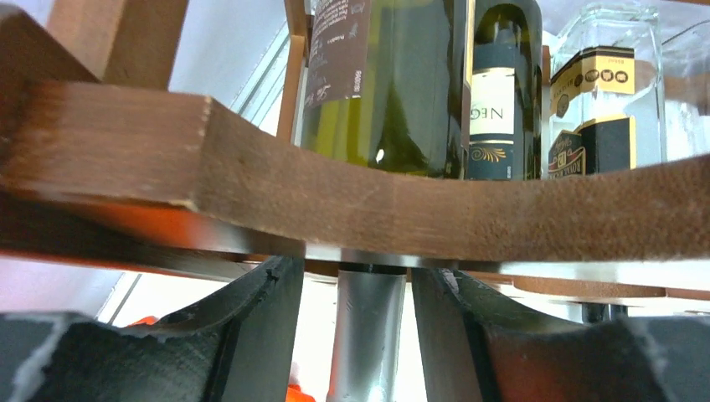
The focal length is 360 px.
Q: Are the fingertips left or right of the wine rack at (x=151, y=186) from this viewpoint?
A. right
B. left
A: A. right
Q: To get the wine rack at (x=151, y=186) onto the green wine bottle at (x=388, y=46), is the required image direction down or up?
A. up
B. down
A: A. up
Q: For the wine rack at (x=151, y=186), the stationary target, which direction must the green wine bottle at (x=388, y=46) be moved horizontally in the image?
A. left
B. right
A: A. left
Q: The wine rack at (x=151, y=186) stays put; to reach it, must the green wine bottle at (x=388, y=46) move farther from the camera or closer to it?
A. farther
B. closer
A: B. closer
